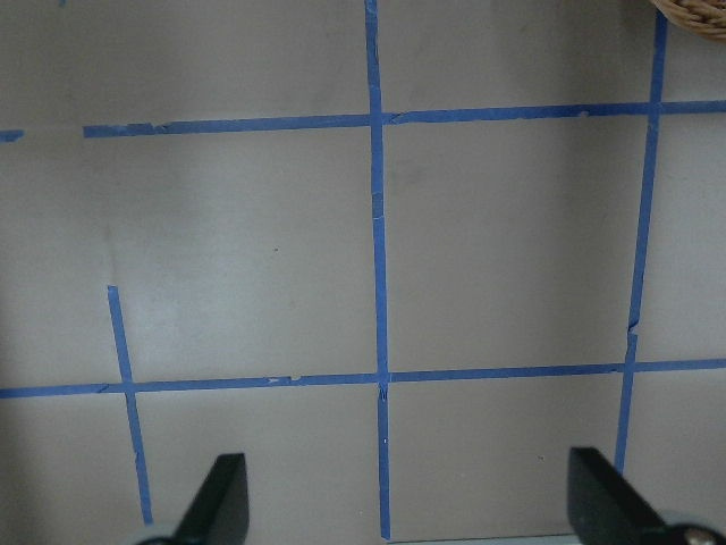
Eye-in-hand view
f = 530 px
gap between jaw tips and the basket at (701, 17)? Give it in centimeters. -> Around 38 cm
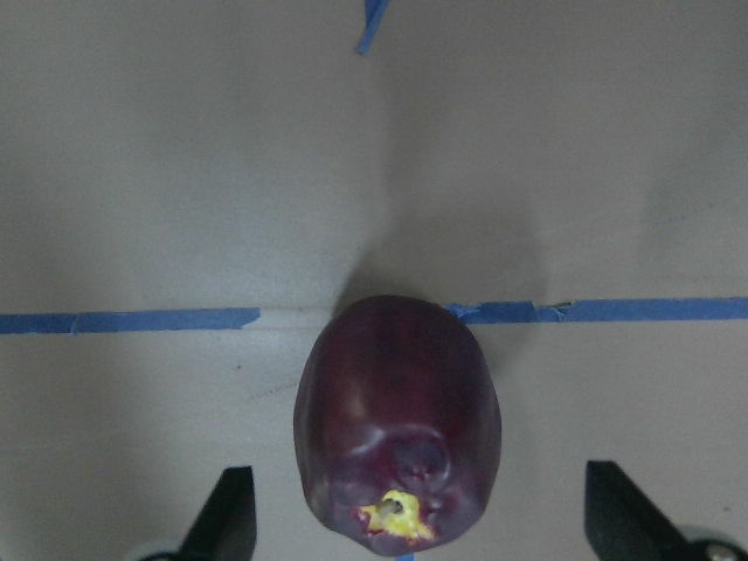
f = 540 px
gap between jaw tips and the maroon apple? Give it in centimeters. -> Around 2 cm
